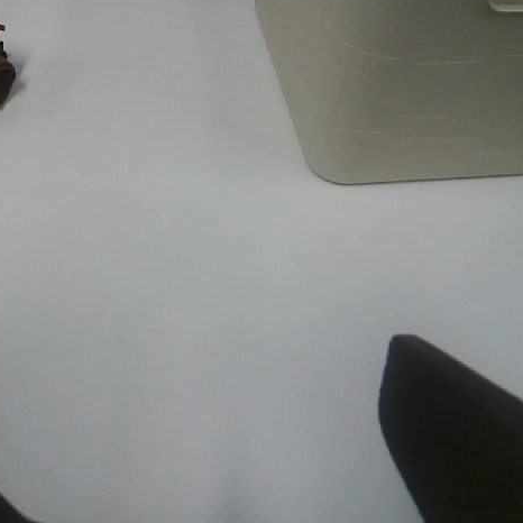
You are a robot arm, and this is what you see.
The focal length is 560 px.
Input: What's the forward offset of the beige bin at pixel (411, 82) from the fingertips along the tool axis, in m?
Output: 0.286 m
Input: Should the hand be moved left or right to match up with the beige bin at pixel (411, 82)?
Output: right
